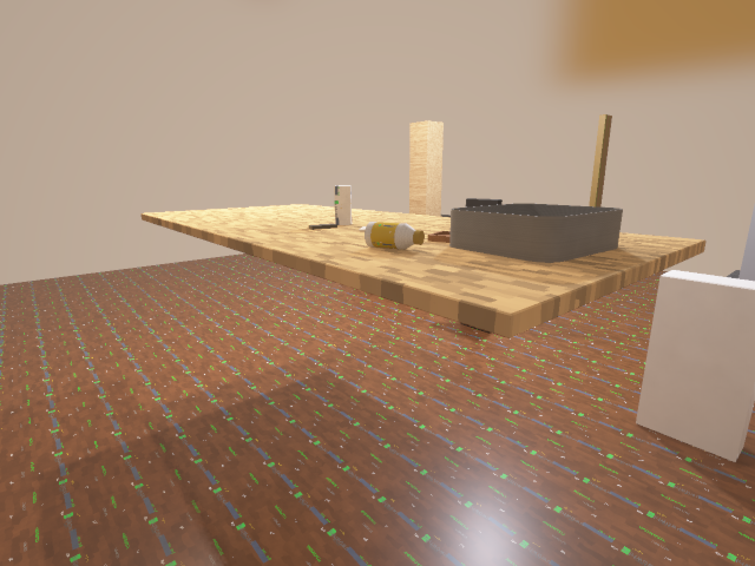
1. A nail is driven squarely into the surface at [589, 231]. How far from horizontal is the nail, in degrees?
About 0 deg.
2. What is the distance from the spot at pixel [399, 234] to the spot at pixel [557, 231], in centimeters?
About 29 cm.
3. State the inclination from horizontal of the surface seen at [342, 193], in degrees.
About 90 deg.
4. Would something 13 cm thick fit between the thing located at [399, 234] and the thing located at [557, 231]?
No.
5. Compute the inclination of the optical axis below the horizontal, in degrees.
About 14 deg.
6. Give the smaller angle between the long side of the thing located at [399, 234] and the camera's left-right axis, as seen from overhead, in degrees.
About 29 deg.
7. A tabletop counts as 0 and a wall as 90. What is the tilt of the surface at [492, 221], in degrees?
About 90 deg.
